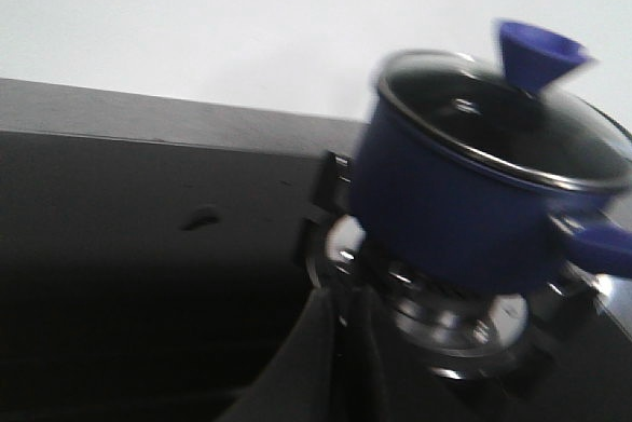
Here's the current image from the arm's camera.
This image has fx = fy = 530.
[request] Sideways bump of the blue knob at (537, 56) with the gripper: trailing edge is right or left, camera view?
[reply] left
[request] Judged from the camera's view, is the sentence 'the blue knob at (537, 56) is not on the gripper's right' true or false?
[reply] false
